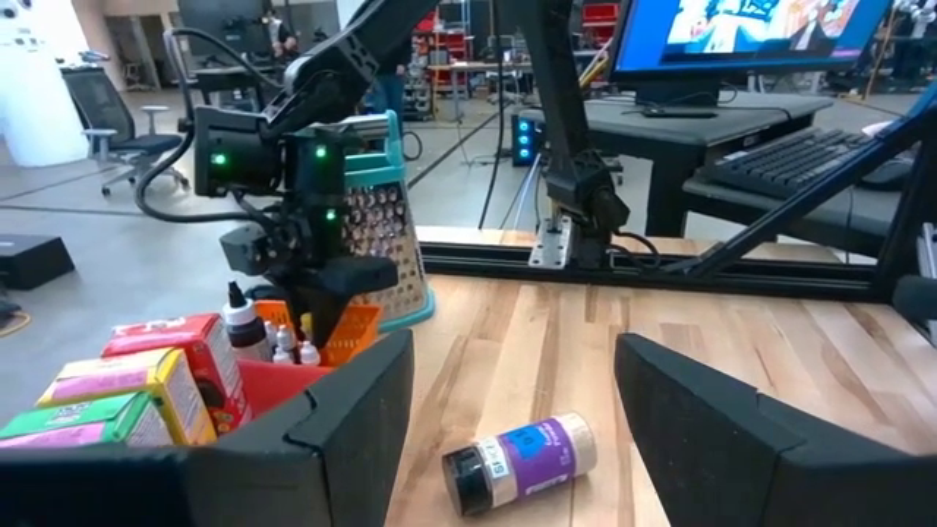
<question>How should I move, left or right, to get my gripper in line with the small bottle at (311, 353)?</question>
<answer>From what I can see, left.</answer>
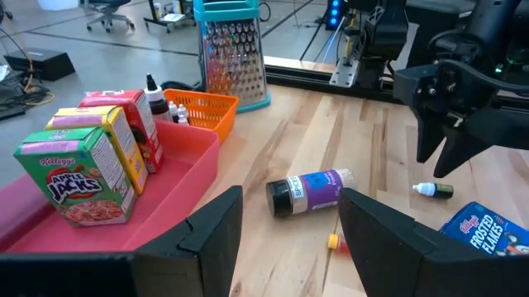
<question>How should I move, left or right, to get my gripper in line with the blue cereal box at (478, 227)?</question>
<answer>From what I can see, right.</answer>
